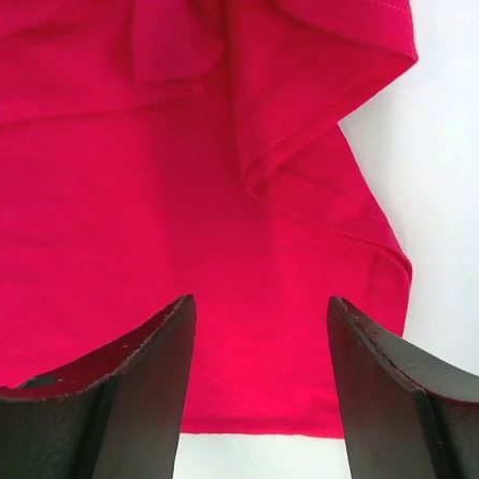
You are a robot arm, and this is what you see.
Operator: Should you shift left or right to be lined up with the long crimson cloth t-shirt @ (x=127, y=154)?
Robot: Left.
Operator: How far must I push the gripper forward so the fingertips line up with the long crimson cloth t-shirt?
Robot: 82 mm.
